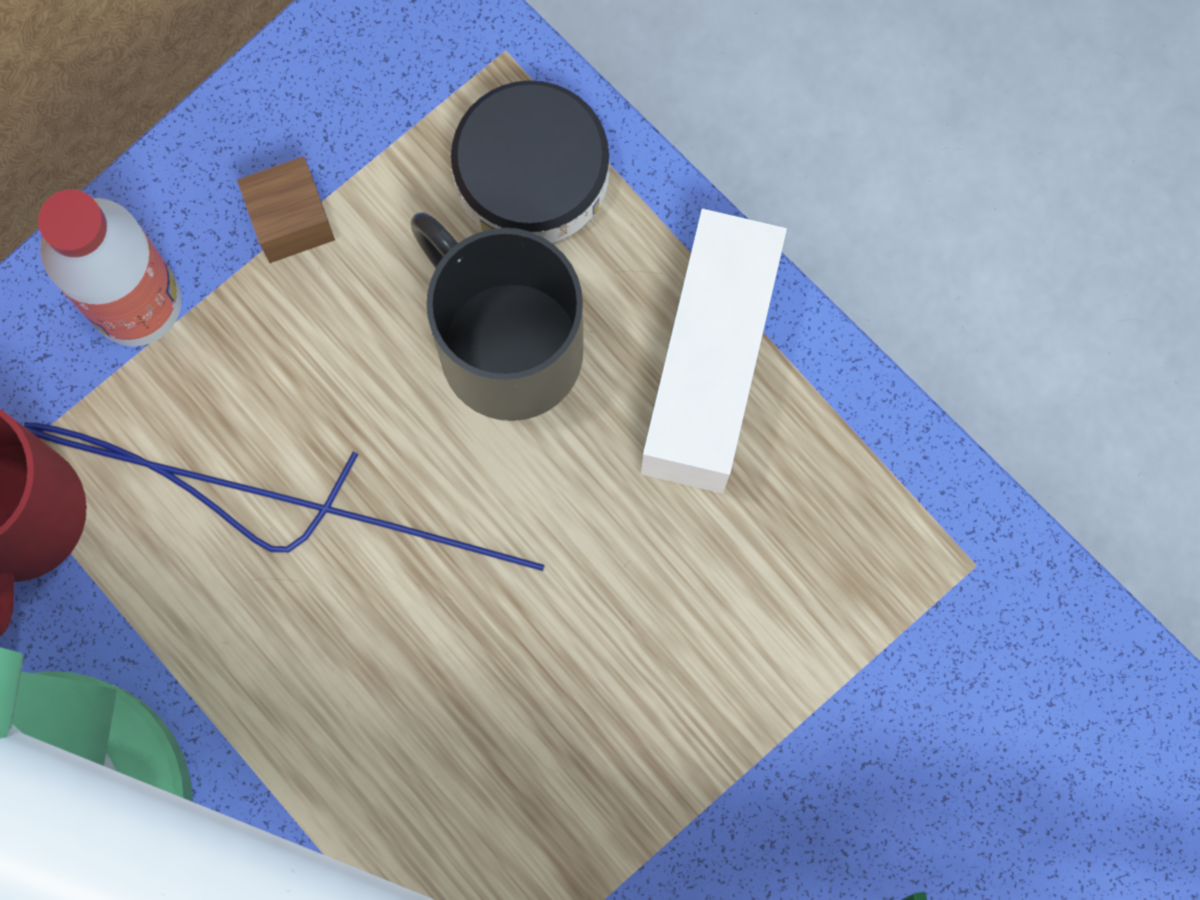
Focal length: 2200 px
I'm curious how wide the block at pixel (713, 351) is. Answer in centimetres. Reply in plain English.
The real-world width of the block at pixel (713, 351) is close to 4 cm.

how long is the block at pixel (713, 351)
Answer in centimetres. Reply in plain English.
The length of the block at pixel (713, 351) is about 14 cm.

